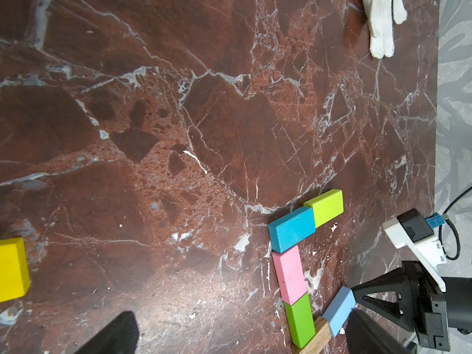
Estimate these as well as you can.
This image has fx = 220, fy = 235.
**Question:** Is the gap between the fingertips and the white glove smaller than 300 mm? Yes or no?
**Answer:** No

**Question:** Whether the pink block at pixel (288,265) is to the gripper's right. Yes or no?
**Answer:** Yes

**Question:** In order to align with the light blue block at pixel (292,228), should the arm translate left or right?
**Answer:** Right

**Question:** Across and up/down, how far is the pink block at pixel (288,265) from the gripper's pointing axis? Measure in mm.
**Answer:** 52 mm to the right; 88 mm down

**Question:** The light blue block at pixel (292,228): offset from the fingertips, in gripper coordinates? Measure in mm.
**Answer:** 57 mm to the right; 54 mm down; 144 mm forward

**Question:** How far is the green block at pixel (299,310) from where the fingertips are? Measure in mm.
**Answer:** 197 mm

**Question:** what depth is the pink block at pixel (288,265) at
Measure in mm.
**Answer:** 248 mm

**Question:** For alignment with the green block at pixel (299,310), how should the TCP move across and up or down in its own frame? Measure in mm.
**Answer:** 68 mm to the right; 144 mm down

